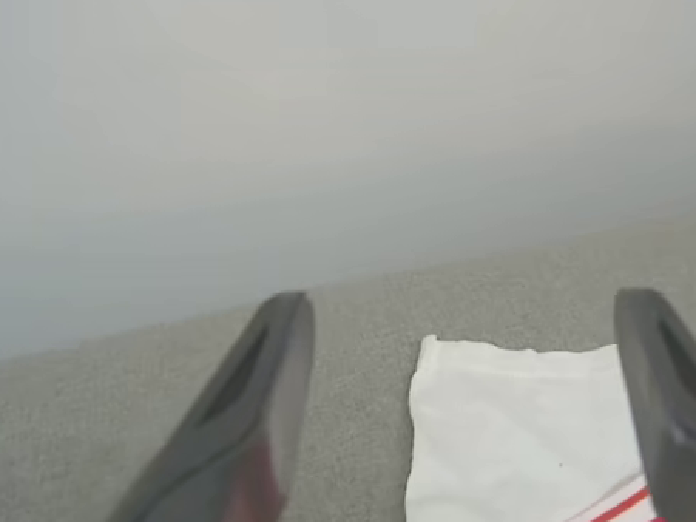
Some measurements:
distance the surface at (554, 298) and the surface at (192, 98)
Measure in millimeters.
Best guess: 262 mm.
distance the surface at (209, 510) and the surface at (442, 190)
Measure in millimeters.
Best guess: 539 mm.
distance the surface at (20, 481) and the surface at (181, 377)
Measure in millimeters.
Best guess: 77 mm.
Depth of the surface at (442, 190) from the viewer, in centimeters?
Looks like 60.2 cm.
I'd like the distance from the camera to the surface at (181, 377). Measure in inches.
Roughly 15.3 in.
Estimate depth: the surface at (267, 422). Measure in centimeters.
The depth is 8.7 cm.
